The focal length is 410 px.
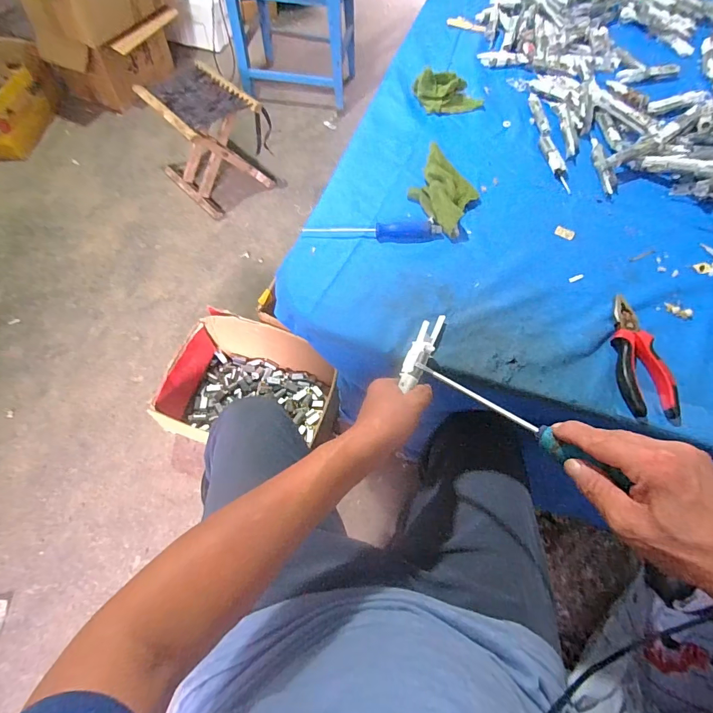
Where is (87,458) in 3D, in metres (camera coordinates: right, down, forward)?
(-0.674, 0.256, 1.014)

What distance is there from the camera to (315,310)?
0.50 m

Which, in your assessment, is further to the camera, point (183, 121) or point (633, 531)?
point (183, 121)

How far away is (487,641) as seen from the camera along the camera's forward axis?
1.267 feet

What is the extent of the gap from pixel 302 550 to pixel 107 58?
6.273 feet

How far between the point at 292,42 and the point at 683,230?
80.79 inches

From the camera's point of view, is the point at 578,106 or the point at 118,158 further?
the point at 118,158

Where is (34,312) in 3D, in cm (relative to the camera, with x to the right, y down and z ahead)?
(-95.9, -13.1, 120.6)

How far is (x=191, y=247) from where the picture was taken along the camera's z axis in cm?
134.6

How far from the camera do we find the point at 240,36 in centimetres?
154.7

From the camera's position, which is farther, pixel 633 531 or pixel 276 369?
pixel 276 369

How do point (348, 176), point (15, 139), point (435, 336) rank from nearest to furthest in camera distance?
point (435, 336), point (348, 176), point (15, 139)

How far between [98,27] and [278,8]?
997 millimetres

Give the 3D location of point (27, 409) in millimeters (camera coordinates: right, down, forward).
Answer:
(-859, 137, 1059)

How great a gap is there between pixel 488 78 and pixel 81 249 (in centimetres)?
129.6

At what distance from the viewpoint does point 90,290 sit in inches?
49.62

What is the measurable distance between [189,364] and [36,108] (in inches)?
51.06

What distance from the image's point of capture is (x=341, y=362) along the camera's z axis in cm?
50.5

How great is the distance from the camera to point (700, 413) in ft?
1.49

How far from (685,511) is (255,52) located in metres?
2.18

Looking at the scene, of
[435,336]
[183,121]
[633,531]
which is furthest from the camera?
[183,121]

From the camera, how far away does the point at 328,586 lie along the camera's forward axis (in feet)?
1.44

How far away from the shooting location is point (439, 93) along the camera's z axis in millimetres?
690
